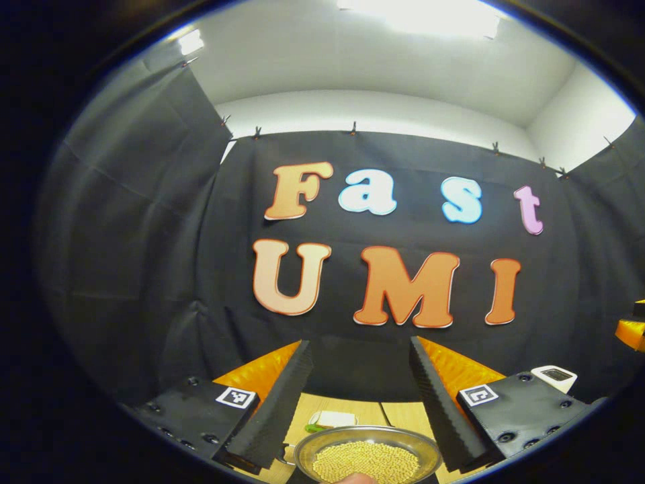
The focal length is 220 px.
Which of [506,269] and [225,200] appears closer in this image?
[506,269]

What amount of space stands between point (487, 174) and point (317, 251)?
663 millimetres

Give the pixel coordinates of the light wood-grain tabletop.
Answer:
(404, 413)

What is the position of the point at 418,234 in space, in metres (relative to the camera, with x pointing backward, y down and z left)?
(-0.581, -0.026, -0.280)

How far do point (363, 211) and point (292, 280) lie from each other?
1.083 feet

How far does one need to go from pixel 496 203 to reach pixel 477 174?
0.135 meters

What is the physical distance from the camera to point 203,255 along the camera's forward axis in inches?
28.88

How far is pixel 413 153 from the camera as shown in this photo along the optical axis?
64.3 centimetres

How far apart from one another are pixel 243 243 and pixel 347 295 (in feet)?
1.352

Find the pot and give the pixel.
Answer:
[367, 456]

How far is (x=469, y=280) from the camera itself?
1.666 ft

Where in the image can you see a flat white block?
(335, 420)

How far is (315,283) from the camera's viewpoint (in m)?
0.633

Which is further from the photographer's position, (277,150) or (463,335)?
(277,150)

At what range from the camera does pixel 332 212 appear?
2.171 feet

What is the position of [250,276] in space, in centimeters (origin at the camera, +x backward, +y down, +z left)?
(-70.9, 13.4, 25.3)

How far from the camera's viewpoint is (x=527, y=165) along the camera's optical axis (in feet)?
1.624

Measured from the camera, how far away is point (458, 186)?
566 mm

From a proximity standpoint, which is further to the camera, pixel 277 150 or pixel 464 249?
pixel 277 150

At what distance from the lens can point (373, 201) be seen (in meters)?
0.640
